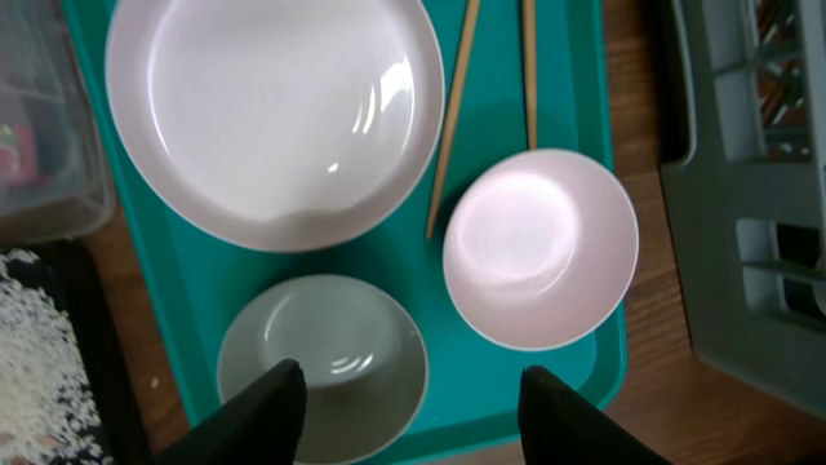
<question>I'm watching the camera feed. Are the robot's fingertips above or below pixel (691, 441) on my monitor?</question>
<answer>above</answer>
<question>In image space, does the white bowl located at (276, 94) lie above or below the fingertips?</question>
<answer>above</answer>
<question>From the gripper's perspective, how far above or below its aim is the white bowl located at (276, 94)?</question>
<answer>up: 3.6 cm</answer>
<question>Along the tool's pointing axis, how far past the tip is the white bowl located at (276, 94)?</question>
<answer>19.4 cm</answer>
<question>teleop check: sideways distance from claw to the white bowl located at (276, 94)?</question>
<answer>left: 8.3 cm</answer>
